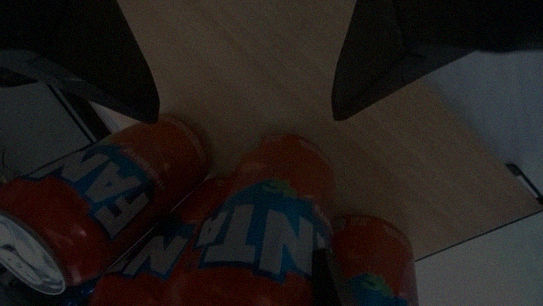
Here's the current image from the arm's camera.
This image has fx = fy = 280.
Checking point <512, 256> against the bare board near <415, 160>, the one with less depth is the bare board near <415, 160>.
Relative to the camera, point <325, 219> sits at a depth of 0.132 m.
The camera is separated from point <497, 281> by 0.233 m.
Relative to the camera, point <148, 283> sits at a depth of 0.131 m.
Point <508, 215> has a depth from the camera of 0.163 m.
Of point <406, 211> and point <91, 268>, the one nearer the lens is point <91, 268>.
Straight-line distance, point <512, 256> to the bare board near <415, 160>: 0.140 m.
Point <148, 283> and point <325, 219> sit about 0.090 m from each other.
